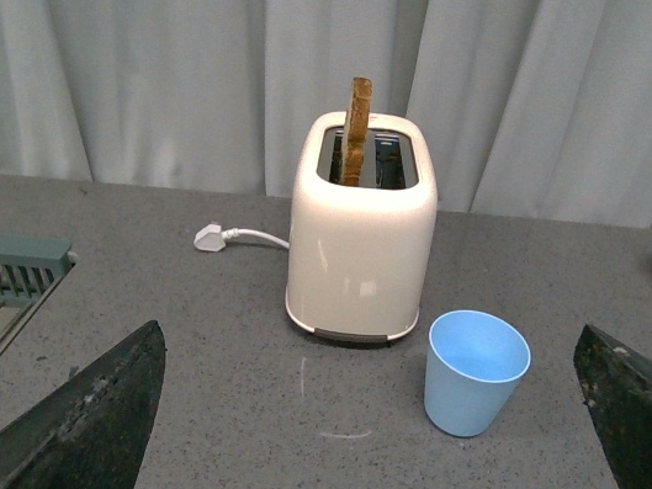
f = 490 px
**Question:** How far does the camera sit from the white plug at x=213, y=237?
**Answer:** roughly 23.8 inches

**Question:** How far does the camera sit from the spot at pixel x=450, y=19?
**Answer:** roughly 23.1 inches

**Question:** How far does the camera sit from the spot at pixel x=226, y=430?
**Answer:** roughly 15.7 inches

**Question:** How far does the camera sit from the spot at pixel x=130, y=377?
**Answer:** roughly 3.2 inches

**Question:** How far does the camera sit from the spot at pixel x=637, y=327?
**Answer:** roughly 21.4 inches

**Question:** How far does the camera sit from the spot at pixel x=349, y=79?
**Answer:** roughly 25.0 inches

